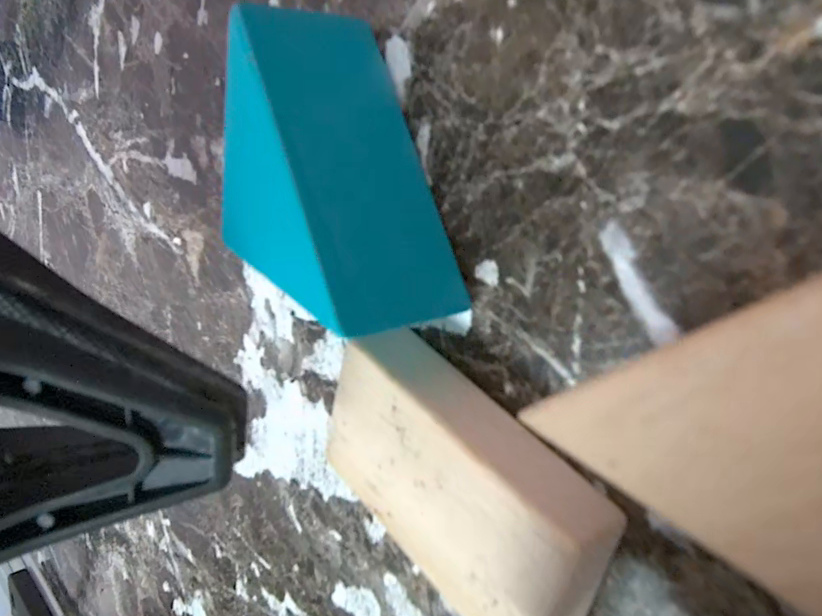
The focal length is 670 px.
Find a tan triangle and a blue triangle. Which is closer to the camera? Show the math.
Tan triangle: pixel (786, 432), depth ≈ 5.9 cm
Blue triangle: pixel (332, 220), depth ≈ 11.0 cm
Depths: 5.9 < 11.0
Closer: tan triangle
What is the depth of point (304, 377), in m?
0.17
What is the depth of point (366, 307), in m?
0.11
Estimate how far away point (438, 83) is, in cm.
12.4
